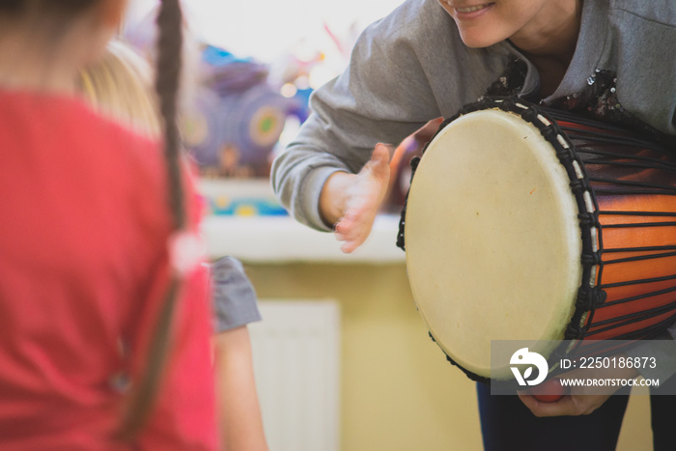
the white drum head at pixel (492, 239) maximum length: 30.0 centimetres
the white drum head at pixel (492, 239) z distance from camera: 109.5 centimetres
